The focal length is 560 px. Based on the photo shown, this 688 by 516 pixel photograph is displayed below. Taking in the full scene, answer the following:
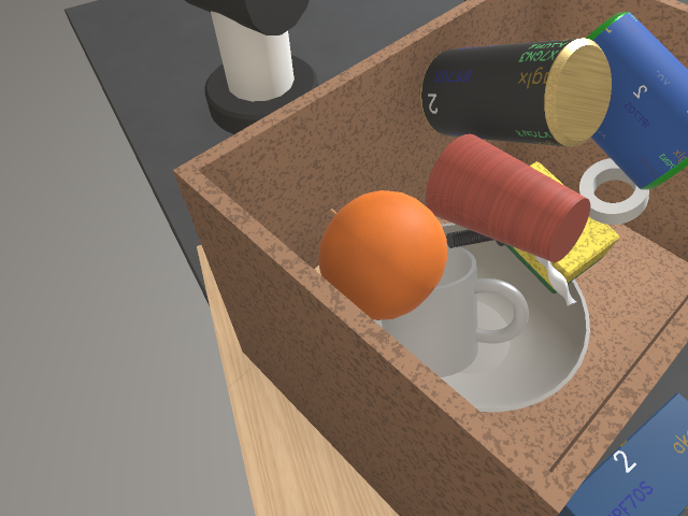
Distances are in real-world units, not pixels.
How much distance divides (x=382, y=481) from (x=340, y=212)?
19.3cm

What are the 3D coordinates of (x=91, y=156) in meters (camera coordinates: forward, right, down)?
(1.808, -0.808, -0.326)

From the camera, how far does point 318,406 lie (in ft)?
1.307

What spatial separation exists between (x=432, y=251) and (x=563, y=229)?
95 millimetres

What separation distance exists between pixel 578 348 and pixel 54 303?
139.1 cm

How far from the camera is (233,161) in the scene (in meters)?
0.340

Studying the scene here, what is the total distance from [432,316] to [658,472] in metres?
0.158

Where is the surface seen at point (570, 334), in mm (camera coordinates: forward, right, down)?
(452, 187, 63)

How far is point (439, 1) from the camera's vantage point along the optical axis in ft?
2.836

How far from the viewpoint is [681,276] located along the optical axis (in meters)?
0.525

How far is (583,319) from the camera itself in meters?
0.444

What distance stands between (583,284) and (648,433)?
26.2 cm

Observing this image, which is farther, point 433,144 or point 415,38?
point 433,144

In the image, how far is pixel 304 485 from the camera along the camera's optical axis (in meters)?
0.425

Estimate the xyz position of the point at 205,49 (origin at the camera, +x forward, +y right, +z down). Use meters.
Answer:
(0.802, -0.198, -0.298)

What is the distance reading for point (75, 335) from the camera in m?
1.399

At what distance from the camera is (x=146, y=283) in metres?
1.490

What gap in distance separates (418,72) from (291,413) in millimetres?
291

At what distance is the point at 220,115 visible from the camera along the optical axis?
667 millimetres
